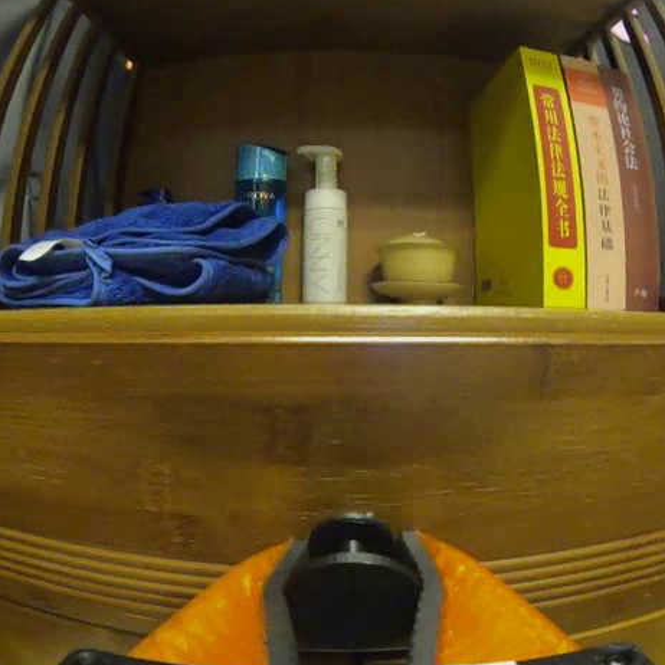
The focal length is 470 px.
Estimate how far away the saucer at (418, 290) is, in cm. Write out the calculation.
Real span ≈ 7.6 cm
Opposite edges: (376, 290), (453, 292)
Span in pixels = √((453 - 376)² + (292 - 290)²) = 77 px
Distance = focal length · real span / span in pixels = 470 · 7.6 / 77 = 46.4 cm
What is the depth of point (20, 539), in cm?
14.0
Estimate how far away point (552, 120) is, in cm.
33.8
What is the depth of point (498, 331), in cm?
13.8
